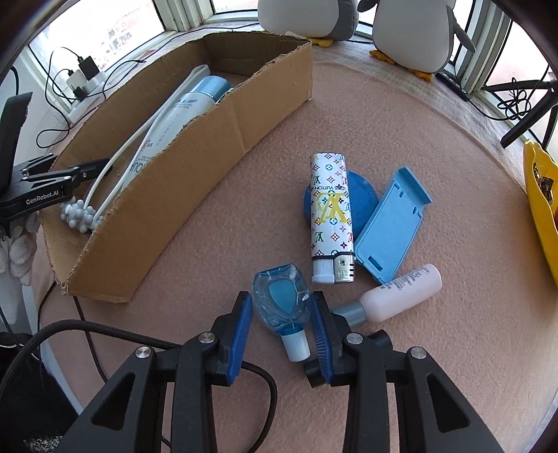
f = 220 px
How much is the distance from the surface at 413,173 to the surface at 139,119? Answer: 292 mm
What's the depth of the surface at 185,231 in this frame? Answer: 146 mm
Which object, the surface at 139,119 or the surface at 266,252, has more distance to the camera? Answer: the surface at 139,119
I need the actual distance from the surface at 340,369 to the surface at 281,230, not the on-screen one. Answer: 95 mm
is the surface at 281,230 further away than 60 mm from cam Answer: yes
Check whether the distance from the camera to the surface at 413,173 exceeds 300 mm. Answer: no
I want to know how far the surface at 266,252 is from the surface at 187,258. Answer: 57 mm
